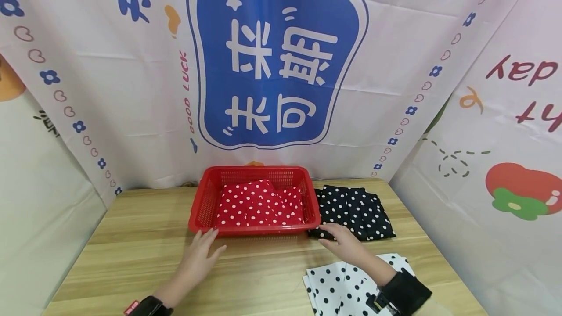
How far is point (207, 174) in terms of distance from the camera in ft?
2.24

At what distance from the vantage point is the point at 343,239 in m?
0.44

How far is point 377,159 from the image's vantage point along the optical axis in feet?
2.78

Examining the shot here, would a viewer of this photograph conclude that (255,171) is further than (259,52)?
Yes

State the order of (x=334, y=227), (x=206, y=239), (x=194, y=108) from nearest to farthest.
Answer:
(x=206, y=239)
(x=334, y=227)
(x=194, y=108)

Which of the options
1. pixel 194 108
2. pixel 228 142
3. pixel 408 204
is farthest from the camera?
pixel 408 204

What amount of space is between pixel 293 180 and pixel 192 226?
362 millimetres

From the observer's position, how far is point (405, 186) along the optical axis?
84.3 centimetres

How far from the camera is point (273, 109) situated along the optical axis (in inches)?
24.03

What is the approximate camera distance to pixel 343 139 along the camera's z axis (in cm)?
73.5

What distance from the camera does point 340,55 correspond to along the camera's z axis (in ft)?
1.73

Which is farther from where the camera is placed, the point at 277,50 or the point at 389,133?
the point at 389,133

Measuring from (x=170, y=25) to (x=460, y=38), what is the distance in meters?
0.71

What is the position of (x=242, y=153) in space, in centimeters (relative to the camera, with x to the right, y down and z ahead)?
(-14.9, -1.9, 69.3)

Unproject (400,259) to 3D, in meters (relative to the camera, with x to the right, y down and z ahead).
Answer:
(0.312, 0.311, 0.582)

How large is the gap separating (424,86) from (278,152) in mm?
507

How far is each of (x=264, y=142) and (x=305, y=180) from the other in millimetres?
194

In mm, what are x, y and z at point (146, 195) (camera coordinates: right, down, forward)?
(-480, 139, 720)

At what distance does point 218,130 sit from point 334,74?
36.4 cm

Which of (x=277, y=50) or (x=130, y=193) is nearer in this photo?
(x=277, y=50)

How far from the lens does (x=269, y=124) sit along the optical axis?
2.095 feet

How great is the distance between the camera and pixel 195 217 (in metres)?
0.55

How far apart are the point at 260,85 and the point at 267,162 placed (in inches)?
11.80
